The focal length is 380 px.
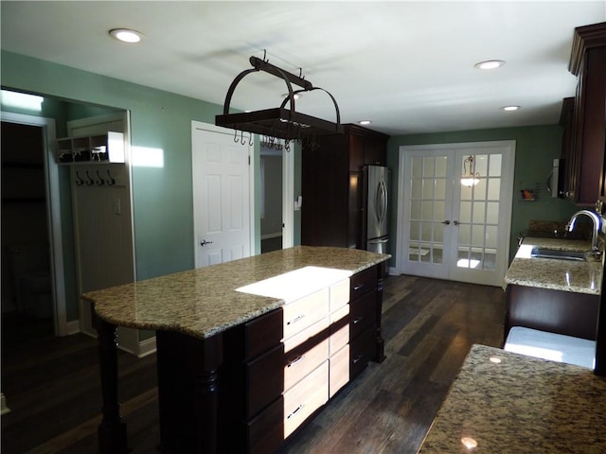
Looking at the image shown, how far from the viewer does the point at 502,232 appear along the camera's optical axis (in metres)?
5.33

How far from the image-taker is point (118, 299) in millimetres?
1860

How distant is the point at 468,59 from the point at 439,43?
0.38 meters

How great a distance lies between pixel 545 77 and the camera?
2.78 meters

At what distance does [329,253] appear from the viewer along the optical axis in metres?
3.11

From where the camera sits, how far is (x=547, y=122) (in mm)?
4707

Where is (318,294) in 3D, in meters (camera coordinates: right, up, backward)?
(0.09, -0.39, -2.22)

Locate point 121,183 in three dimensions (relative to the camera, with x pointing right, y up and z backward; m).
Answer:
(-1.47, 0.36, -3.12)

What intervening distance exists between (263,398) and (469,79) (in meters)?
2.63

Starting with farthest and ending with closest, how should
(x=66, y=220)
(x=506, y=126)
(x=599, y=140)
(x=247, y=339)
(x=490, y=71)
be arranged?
1. (x=506, y=126)
2. (x=66, y=220)
3. (x=490, y=71)
4. (x=599, y=140)
5. (x=247, y=339)

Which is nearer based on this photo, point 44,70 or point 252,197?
point 44,70

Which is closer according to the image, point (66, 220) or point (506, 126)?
point (66, 220)

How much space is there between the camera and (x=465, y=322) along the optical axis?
13.3ft

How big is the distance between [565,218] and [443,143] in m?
1.84

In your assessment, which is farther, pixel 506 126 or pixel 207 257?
pixel 506 126

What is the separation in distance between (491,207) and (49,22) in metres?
5.28

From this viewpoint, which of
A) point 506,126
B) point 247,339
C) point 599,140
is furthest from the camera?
point 506,126

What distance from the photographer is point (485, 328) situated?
3.86 metres

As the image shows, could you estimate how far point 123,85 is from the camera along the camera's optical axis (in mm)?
2953

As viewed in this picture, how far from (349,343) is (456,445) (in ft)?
6.15

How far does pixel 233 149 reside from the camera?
155 inches

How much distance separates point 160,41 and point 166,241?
5.62 feet

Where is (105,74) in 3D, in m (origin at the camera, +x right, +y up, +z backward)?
(-1.44, 1.11, -2.79)
